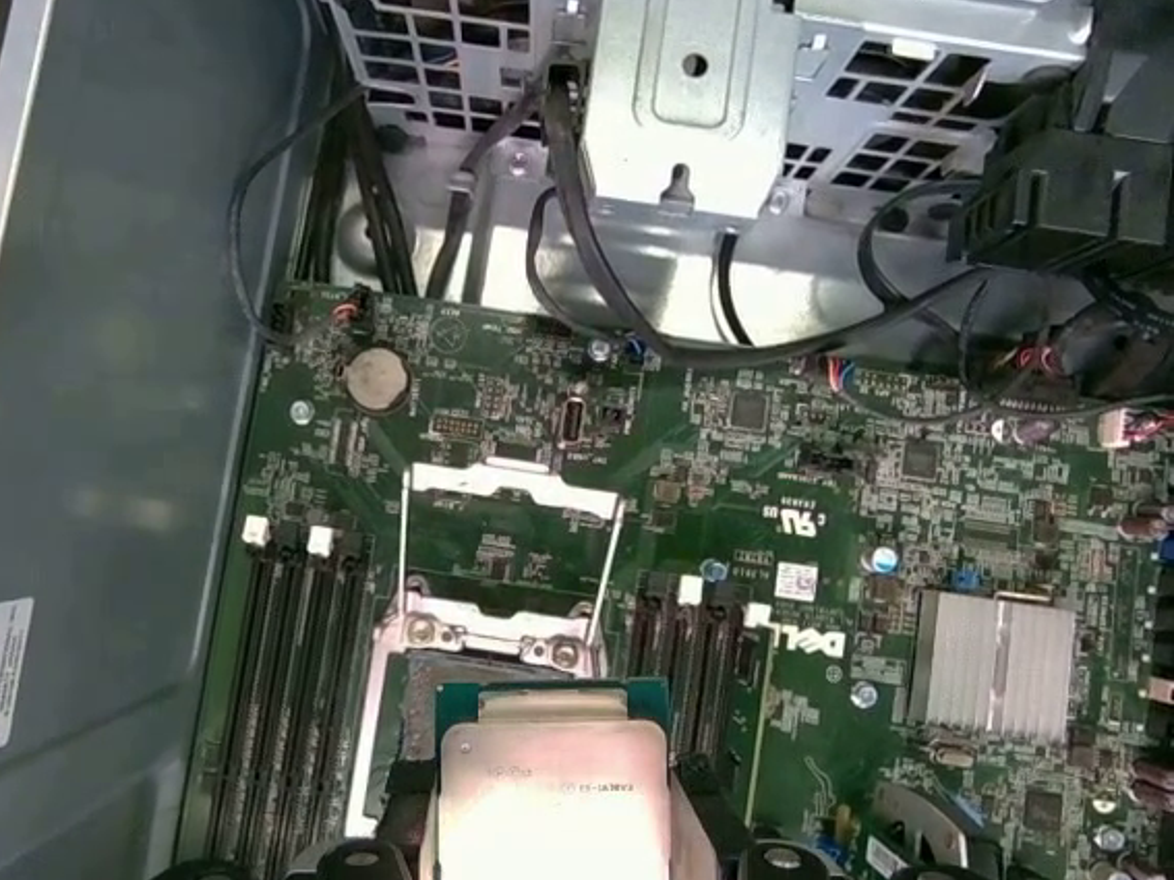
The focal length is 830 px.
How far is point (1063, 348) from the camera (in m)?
0.261
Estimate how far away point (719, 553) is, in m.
0.268
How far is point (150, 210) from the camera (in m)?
0.187
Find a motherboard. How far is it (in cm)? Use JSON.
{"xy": [891, 616], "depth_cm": 26.5}
